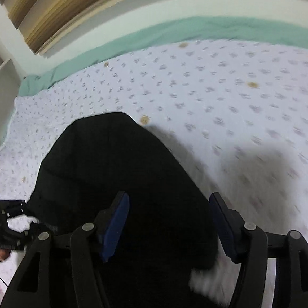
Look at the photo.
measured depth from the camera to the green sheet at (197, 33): 34 cm
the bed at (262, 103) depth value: 22 cm
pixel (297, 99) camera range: 19 cm
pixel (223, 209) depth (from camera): 9 cm
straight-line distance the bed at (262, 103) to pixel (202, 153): 14 cm
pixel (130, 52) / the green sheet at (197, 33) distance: 20 cm
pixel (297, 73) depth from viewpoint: 20 cm
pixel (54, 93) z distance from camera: 57 cm
